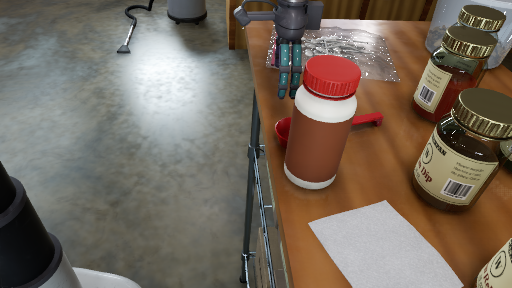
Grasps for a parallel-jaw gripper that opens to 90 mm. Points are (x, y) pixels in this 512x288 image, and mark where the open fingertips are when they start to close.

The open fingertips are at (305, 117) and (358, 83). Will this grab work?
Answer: Yes

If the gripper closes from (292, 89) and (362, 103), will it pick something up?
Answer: Yes

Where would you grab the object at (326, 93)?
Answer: [[287, 88], [366, 105]]

